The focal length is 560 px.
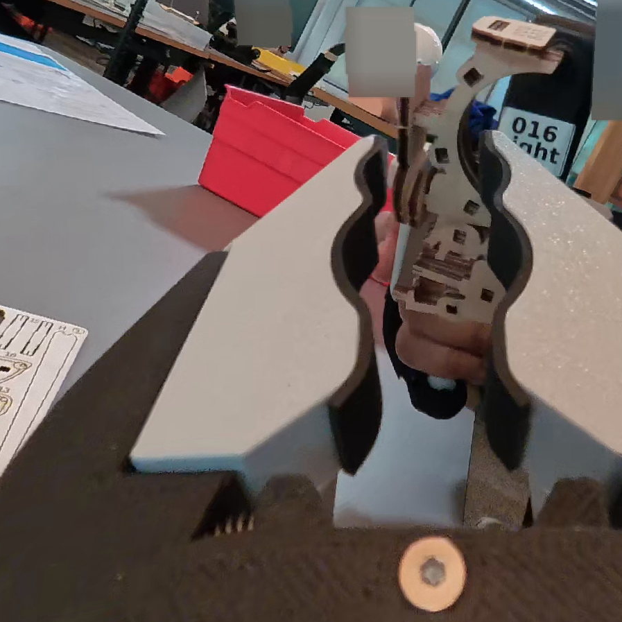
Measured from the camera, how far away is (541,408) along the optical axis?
0.07m

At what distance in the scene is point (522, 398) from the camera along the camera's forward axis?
0.07 meters

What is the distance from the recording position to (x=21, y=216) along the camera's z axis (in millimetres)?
374

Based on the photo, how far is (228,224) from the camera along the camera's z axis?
0.52 meters

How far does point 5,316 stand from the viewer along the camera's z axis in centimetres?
28.1

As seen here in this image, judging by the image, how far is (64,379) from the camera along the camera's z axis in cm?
26.4

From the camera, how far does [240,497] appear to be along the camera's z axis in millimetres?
72

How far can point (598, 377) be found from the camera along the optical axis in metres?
0.07

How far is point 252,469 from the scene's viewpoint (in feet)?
0.23
